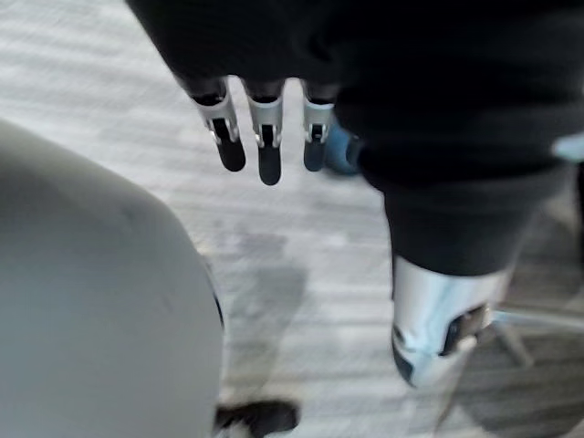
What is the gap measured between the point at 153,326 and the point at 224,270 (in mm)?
429

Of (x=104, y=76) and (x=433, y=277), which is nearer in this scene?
(x=433, y=277)

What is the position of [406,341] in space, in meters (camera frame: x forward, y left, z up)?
(0.097, -0.037, -0.041)

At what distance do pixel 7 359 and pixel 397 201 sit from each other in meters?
0.121

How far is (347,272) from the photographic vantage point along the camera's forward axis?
24.56 inches

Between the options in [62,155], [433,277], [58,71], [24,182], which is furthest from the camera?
[58,71]

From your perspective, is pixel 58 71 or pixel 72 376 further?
pixel 58 71

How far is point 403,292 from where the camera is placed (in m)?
0.084

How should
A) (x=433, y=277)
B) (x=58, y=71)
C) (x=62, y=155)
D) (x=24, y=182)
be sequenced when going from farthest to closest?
(x=58, y=71) > (x=62, y=155) > (x=24, y=182) > (x=433, y=277)

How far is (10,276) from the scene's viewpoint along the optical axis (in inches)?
3.44

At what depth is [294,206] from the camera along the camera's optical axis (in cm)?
60.8

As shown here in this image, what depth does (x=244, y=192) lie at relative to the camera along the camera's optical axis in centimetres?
58.1

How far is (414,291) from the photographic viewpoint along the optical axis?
81 mm

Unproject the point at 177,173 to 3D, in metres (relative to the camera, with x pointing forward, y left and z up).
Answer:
(0.550, 0.244, 0.104)

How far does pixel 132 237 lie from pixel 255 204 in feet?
1.504

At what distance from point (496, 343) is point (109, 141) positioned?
39.12 inches

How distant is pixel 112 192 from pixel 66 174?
0.72 inches

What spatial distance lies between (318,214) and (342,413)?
1.394 feet

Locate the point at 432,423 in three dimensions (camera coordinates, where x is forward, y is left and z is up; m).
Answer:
(0.631, -0.304, -0.453)

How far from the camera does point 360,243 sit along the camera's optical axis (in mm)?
643

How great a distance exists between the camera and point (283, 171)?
0.612m

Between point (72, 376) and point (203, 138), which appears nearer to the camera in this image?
point (72, 376)

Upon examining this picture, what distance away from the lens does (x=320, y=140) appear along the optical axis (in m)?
0.153
